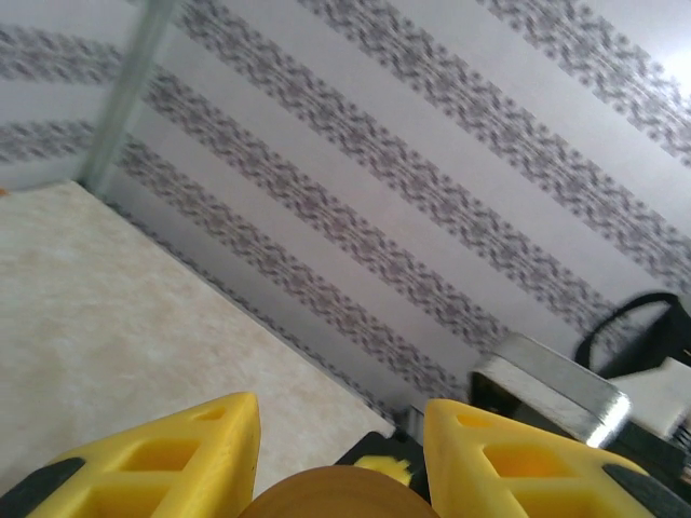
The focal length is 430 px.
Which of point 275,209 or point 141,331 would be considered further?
point 275,209

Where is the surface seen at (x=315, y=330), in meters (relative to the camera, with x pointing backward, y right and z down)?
(-0.789, -0.042, 0.126)

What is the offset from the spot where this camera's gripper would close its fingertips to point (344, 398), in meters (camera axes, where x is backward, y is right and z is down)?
(-0.614, 0.010, 0.193)

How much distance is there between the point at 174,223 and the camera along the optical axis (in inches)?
30.64

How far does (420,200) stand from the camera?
26.08 inches

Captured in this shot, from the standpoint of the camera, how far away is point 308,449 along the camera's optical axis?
583 mm

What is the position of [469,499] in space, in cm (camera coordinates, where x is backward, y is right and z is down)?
(-6.3, 2.0, 3.6)

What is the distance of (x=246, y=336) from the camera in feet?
2.245

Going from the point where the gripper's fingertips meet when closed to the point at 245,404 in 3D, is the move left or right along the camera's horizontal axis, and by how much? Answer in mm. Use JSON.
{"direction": "left", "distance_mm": 19}

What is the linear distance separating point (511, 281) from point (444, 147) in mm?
238

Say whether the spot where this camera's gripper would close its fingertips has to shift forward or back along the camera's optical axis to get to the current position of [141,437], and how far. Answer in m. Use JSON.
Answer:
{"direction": "back", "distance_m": 0.022}

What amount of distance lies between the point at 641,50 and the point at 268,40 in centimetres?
50.2

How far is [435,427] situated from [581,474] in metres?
0.027

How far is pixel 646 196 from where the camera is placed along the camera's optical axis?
589 millimetres

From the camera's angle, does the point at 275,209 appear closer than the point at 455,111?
No

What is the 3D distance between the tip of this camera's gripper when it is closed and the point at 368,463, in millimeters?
95

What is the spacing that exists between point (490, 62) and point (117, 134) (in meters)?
0.610

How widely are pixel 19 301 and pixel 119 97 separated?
376mm

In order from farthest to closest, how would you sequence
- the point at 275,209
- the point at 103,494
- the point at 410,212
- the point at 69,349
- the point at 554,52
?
the point at 275,209
the point at 410,212
the point at 554,52
the point at 69,349
the point at 103,494

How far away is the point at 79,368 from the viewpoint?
0.477 metres

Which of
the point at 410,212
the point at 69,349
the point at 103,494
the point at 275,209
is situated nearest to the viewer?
the point at 103,494

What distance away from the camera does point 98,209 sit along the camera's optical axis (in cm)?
70.1

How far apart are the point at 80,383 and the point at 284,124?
1.486 feet

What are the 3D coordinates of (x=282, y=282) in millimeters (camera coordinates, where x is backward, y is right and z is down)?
(-770, -101, 35)

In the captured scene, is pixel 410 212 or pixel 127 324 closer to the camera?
pixel 127 324

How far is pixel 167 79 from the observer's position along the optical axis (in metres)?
0.683

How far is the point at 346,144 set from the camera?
0.657 metres
